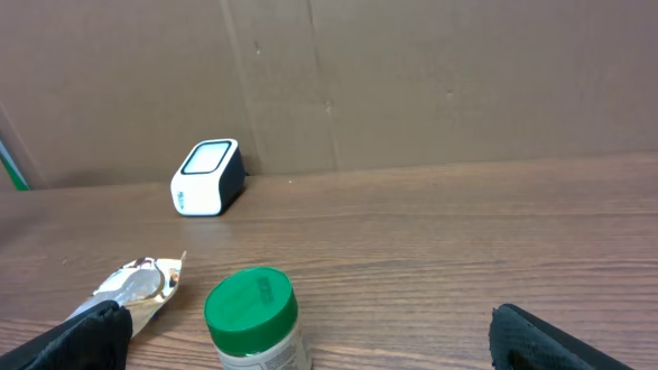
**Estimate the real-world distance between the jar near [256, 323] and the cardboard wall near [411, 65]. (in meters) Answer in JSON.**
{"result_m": 0.456}

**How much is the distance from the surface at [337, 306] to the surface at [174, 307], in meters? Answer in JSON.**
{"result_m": 0.183}

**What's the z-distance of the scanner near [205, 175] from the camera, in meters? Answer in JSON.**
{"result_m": 0.565}

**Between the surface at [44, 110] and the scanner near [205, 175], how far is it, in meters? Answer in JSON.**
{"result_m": 0.487}

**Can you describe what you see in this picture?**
A container with a green lid, a crumpled shiny wrapper and a small white-and-black device sit on a wooden surface in front of a plain brown backdrop, with two dark gripper fingers at the lower edges.

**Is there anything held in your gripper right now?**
No, nothing appears to be held

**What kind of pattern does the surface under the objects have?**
Brown wood grain

